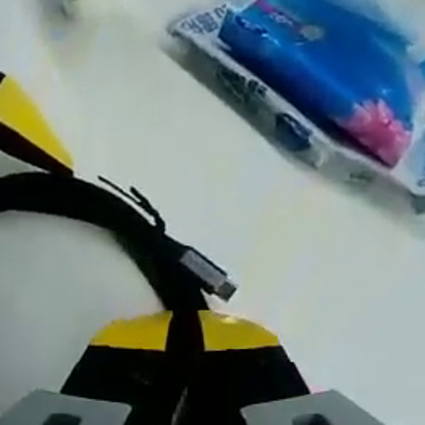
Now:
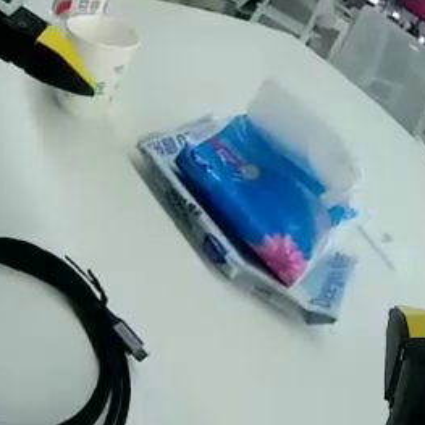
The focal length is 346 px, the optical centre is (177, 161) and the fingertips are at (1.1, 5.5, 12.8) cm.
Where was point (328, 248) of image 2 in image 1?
out of view
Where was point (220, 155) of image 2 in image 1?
[273, 18]
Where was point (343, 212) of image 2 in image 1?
out of view
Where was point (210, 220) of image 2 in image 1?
[280, 97]
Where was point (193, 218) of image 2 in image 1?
[257, 99]
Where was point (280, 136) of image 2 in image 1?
out of view
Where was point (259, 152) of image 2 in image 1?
[318, 9]
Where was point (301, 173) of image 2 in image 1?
[374, 26]
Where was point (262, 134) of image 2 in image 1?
out of view
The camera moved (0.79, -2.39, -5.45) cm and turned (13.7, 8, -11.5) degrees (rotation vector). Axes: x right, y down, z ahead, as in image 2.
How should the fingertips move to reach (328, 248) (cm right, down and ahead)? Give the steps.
In image 1: out of view, so can't triangulate
Depth ≈ 22.7 cm
Right of the camera ≈ 10.8 cm
Down from the camera ≈ 6.3 cm
Offset = (right, down, depth) - fingertips = (10.8, 6.3, 22.7) - (1.1, 5.5, 12.8) = (9.7, 0.8, 9.9) cm
Is that point where the fingertips would close? no
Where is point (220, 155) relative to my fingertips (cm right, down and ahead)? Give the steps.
In image 1: (273, 18)
Lens distortion: too large to triangulate
Depth ≈ 26.6 cm
Right of the camera = (x - centre x) · depth / focal length = (220 - 177) · 26.6 / 346 = 3.3 cm
Down from the camera = (y - centre y) · depth / focal length = (155 - 161) · 26.6 / 346 = -0.5 cm
Offset = (right, down, depth) - fingertips = (3.3, -0.5, 26.6) - (1.1, 5.5, 12.8) = (2.2, -6.0, 13.8) cm
Is that point where the fingertips would close? no
